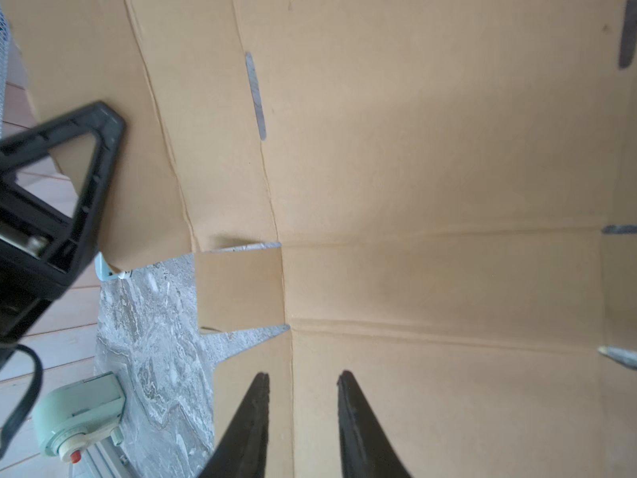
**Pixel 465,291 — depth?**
5in

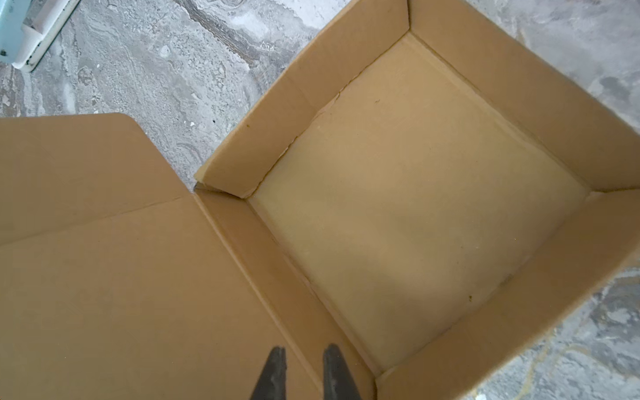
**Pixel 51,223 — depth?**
4in

